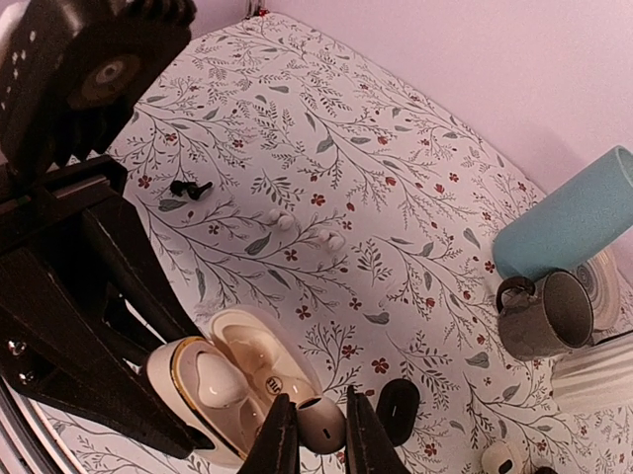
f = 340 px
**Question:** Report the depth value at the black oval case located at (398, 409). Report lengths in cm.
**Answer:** Estimated at 27.1 cm.

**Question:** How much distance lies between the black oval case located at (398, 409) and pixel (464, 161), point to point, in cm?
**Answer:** It's about 37.8 cm.

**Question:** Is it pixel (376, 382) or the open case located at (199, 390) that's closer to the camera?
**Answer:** The open case located at (199, 390) is closest.

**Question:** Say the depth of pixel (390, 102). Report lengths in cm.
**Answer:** Looks like 51.8 cm.

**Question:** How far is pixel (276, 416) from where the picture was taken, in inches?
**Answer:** Its depth is about 3.0 in.

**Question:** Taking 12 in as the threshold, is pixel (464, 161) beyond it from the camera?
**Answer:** Yes

